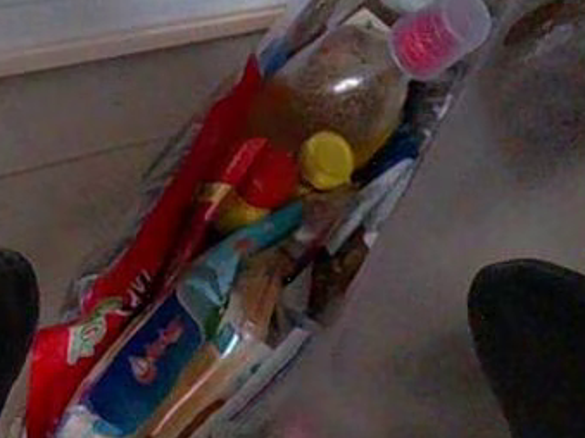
Q: distance camera the surface at column 530, row 335
1. 9 centimetres
2. 14 centimetres
A: 1. 9 centimetres
Q: How far does the surface at column 114, row 350 lie from the point of view of this shot?
1. 22 centimetres
2. 13 centimetres
3. 65 centimetres
4. 38 centimetres
A: 4. 38 centimetres
Q: How far does the surface at column 118, row 135 lie from the point of view of this shot?
1. 65 centimetres
2. 46 centimetres
3. 33 centimetres
A: 1. 65 centimetres
